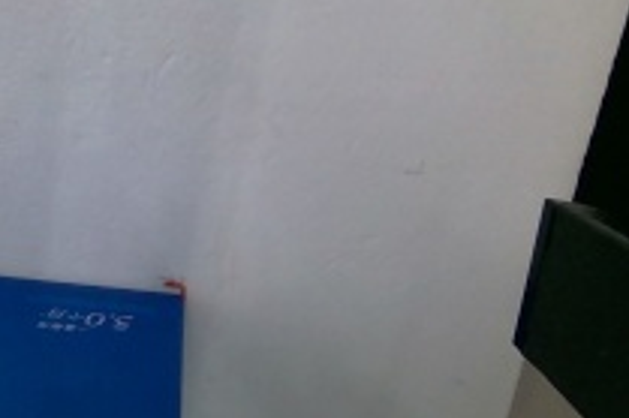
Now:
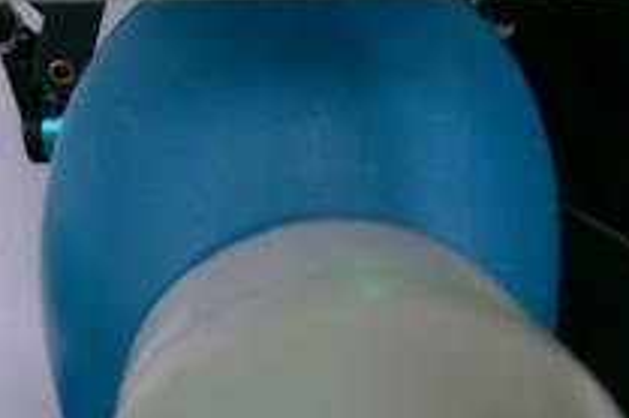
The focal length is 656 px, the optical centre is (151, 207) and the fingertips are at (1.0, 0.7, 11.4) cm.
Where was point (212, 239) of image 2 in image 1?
out of view
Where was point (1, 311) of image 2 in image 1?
[99, 134]
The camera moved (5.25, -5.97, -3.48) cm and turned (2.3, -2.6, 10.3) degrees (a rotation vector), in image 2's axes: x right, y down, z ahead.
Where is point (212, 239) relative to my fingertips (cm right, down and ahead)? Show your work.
In image 1: out of view, so can't triangulate
Depth ~ 6.5 cm
Right of the camera = (x - centre x) * depth / focal length = (212 - 151) * 6.5 / 656 = 0.6 cm
Down from the camera = (y - centre y) * depth / focal length = (239 - 207) * 6.5 / 656 = 0.3 cm
Offset = (right, down, depth) - fingertips = (0.6, 0.3, 6.5) - (1.0, 0.7, 11.4) = (-0.4, -0.4, -4.9) cm
Between the fingers? no
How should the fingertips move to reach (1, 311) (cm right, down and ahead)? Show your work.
In image 1: (99, 134)
Lens distortion: small
Without the rotation = (99, 134) rotated by (-2.3, 2.6, -10.3) degrees = (119, 168)
Disparity in y = 168 - 311 = -143 px
Pixels from centre = 168 - 207 = -39 px
Depth = (focal length * move down - pixels from centre * move ahead) / disparity = (656 * (-5.97) - (-39) * (-3.48)) / (-143) = (-3916.32 - 135.72) / (-143) = -4052.04 / (-143) = 28.3 cm
Right of the camera = (x - centre x) * depth / focal length = (1 - 151) * 28.3 / 656 = -6.5 cm
Down from the camera = (y - centre y) * depth / focal length = (311 - 207) * 28.3 / 656 = 4.5 cm
Offset = (right, down, depth) - fingertips = (-6.5, 4.5, 28.3) - (1.0, 0.7, 11.4) = (-7.5, 3.8, 16.9) cm
Between the fingers? no
